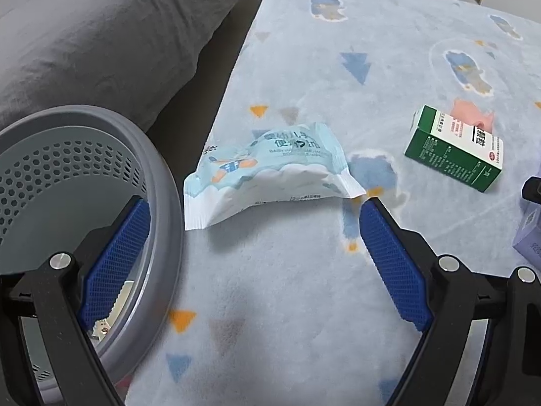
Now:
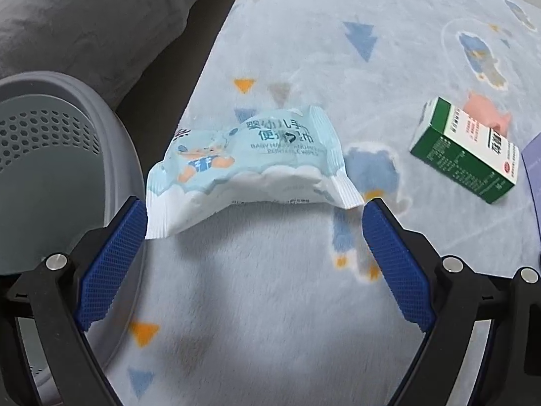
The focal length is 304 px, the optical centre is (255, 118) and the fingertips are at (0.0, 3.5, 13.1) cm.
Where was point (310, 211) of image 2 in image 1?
[322, 206]
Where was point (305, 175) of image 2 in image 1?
[314, 171]
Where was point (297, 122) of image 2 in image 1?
[305, 134]
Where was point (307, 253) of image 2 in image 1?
[322, 242]
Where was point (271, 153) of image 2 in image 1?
[286, 155]
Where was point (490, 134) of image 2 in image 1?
[474, 131]
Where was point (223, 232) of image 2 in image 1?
[249, 228]
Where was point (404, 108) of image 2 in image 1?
[397, 121]
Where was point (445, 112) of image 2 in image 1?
[431, 117]
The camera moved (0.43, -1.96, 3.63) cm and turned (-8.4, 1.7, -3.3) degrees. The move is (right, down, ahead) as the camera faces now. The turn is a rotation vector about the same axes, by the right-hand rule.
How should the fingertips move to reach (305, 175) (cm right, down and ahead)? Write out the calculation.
Same point in image 1: (314, 171)
Lens distortion: small
Without the rotation = (314, 171) rotated by (8.4, -1.7, 3.3) degrees = (302, 129)
Parallax in y = 129 − 175 = -46 px
Pixels from centre = 129 − 118 = 11 px
Depth = (focal length × move down − pixels from centre × move ahead) / parallax = (304 × (-1.96) − 11 × 3.63) / (-46) = (-595.84 − 39.93) / (-46) = -635.77 / (-46) = 13.8 cm
Right of the camera = (x − centre x) × depth / focal length = (305 − 255) × 13.8 / 304 = 2.3 cm
Down from the camera = (y − centre y) × depth / focal length = (175 − 118) × 13.8 / 304 = 2.6 cm
From the fingertips = (right, down, depth) − fingertips = (2.3, 2.6, 13.8) − (0.0, 3.5, 13.1) = (2.3, -0.9, 0.7) cm
Would the fingertips close on that exact spot? maybe
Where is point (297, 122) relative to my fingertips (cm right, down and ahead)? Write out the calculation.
Same point in image 1: (305, 134)
Lens distortion: small
Without the rotation = (305, 134) rotated by (8.4, -1.7, 3.3) degrees = (296, 92)
Parallax in y = 92 − 122 = -30 px
Pixels from centre = 92 − 118 = -26 px
Depth = (focal length × move down − pixels from centre × move ahead) / parallax = (304 × (-1.96) − (-26) × 3.63) / (-30) = (-595.84 − (-94.38)) / (-30) = -501.46 / (-30) = 16.7 cm
Right of the camera = (x − centre x) × depth / focal length = (297 − 255) × 16.7 / 304 = 2.3 cm
Down from the camera = (y − centre y) × depth / focal length = (122 − 118) × 16.7 / 304 = 0.2 cm
From the fingertips = (right, down, depth) − fingertips = (2.3, 0.2, 16.7) − (0.0, 3.5, 13.1) = (2.3, -3.3, 3.6) cm
Would the fingertips close on that exact spot? no
